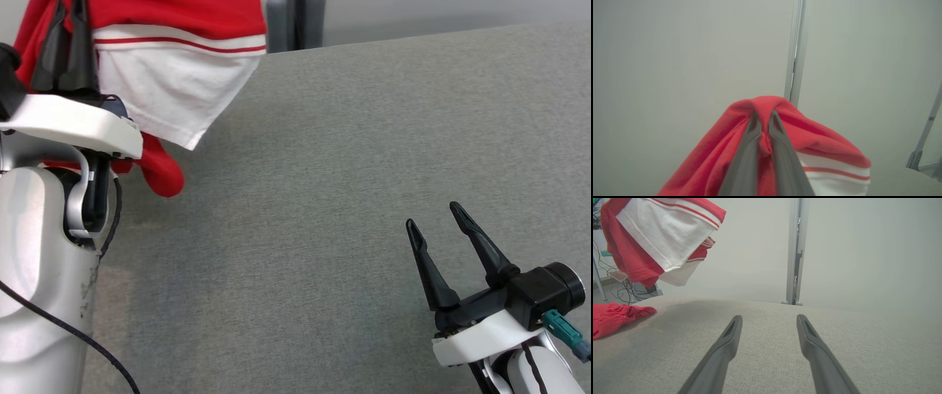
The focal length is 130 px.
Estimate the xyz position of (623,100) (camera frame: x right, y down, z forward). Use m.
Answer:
(-0.511, -0.012, 0.449)

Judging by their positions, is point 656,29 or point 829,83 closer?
point 656,29

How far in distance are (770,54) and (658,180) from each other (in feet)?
2.356

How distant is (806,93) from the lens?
2.013 feet

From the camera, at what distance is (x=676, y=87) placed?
479 mm

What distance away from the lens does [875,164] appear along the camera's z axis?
838mm

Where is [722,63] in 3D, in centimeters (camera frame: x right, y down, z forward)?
(-17.0, -15.2, 49.5)

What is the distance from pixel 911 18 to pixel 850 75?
1.414 feet

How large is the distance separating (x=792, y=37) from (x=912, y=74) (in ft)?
2.409

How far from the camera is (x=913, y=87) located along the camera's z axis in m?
0.732

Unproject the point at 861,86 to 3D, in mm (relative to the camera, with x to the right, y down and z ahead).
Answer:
(473, -91, 662)

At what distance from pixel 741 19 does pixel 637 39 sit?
35.2 cm

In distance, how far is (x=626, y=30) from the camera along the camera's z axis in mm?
400

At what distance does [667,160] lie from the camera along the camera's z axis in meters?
0.540

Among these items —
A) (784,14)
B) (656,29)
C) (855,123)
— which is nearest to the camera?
(656,29)

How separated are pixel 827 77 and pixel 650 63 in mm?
698

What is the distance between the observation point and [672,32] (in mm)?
434

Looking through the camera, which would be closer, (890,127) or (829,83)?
(829,83)

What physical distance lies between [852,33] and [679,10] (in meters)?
0.685

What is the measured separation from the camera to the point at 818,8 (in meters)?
0.525

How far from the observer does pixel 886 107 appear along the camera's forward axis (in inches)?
28.79

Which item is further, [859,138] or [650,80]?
[859,138]

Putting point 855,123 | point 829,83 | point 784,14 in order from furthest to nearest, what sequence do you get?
1. point 855,123
2. point 829,83
3. point 784,14
